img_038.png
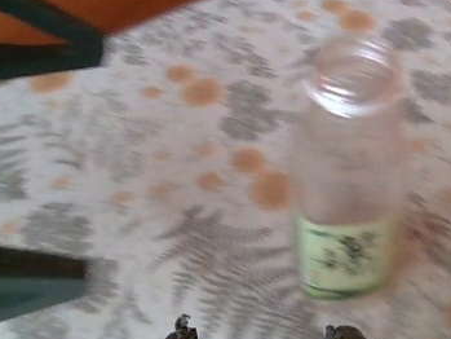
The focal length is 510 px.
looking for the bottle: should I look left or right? right
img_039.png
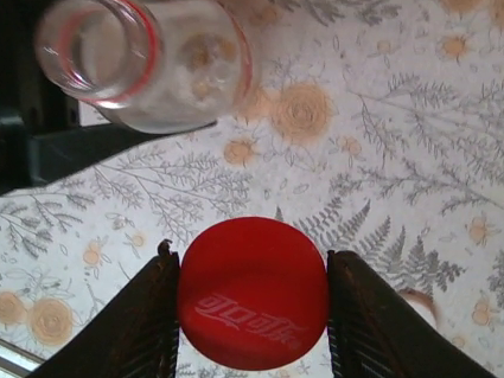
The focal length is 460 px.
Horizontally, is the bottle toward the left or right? left
